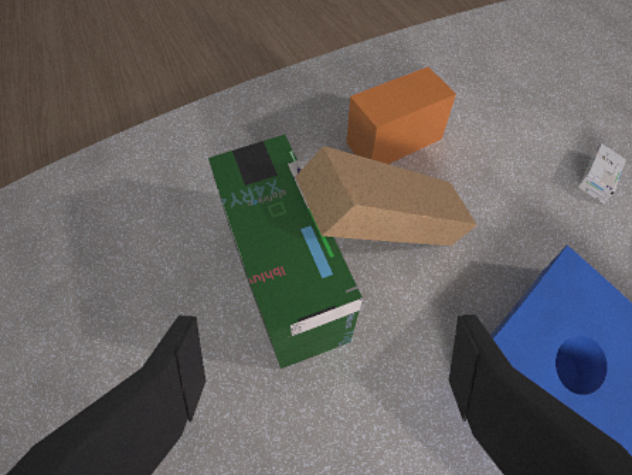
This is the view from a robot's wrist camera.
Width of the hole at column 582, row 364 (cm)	4.4
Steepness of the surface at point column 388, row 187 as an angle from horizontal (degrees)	40
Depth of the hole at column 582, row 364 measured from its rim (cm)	4.3
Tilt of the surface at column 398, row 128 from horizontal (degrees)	90
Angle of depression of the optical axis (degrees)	62
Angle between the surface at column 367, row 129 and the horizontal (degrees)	89
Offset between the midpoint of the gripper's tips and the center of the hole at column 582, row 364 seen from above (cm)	18.2
